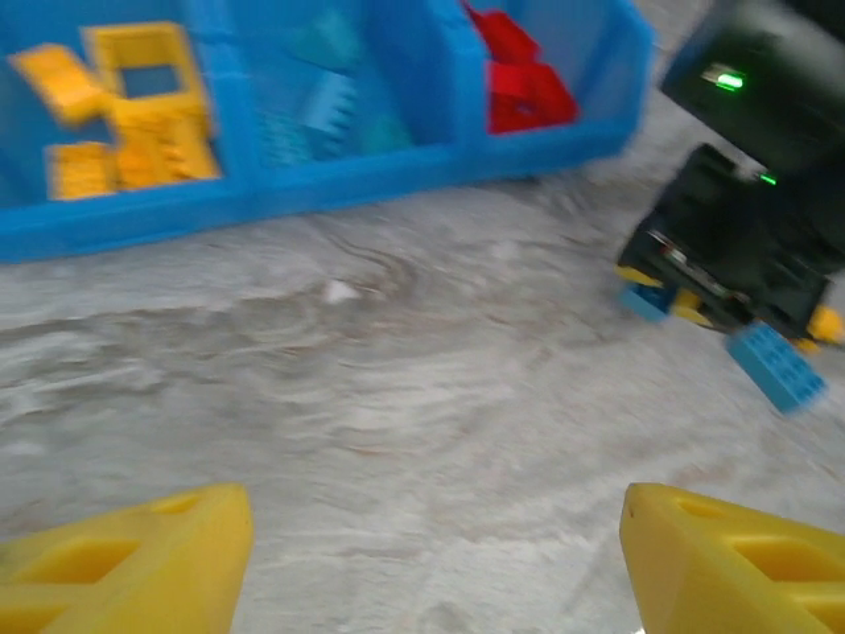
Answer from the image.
I want a half-size crop that includes the light blue lego seen at <775, 366>. Which half do I discard, left or right?
Left

To back off from the light blue lego seen at <775, 366>, should the gripper head right or left in the camera's view?
Left

Would the horizontal pixel coordinate of the centre be larger than that of the yellow lego seen at <54, 71>?
Yes

